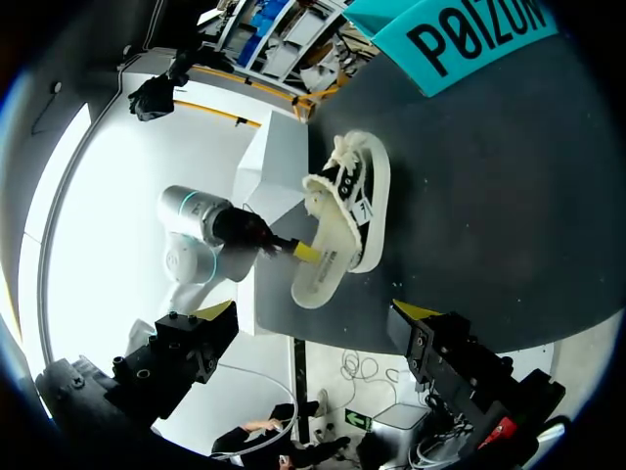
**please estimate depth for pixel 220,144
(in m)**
~1.68 metres

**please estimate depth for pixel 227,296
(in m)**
~1.51 metres

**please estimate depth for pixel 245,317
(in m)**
~1.31 metres

